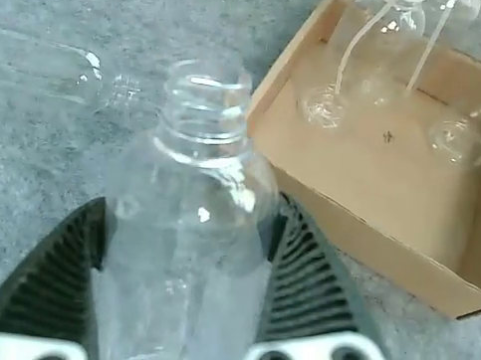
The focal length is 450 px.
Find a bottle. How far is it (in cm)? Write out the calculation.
Position in the image: (194, 201)
Opposite edges: (108, 206), (274, 219)
Size in pixels = √((274 - 108)² + (219 - 206)²) = 167 px
Real size ≈ 4.5 cm
Distance from the camera = focal length × real size / size in pixels = 450 × 4.5 / 167 = 12.1 cm
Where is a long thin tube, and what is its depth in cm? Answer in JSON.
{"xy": [388, 4], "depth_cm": 22.0}
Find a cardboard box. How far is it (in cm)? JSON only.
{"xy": [424, 220], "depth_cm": 26.6}
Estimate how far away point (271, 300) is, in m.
0.09
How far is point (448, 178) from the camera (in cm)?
28.6
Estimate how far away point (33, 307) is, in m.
0.08
